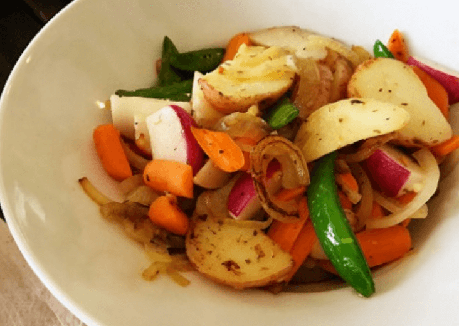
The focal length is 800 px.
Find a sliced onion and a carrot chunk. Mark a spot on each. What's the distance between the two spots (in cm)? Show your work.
Sliced onion: pixel (288, 178), depth ≈ 36.8 cm
Carrot chunk: pixel (111, 152), depth ≈ 38.6 cm
Gap across the image ≈ 8.5 cm
Depth gap = 38.6 - 36.8 = 1.8 cm
Distance = √(gap across the image² + depth gap²) = √(8.5² + 1.8²) = 8.7 cm
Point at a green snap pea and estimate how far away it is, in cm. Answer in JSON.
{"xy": [336, 227], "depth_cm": 35.3}
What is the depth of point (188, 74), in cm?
45.1
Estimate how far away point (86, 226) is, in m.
0.35
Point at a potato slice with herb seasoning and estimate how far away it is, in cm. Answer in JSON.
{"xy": [347, 125], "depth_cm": 36.6}
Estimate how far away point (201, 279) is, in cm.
35.6
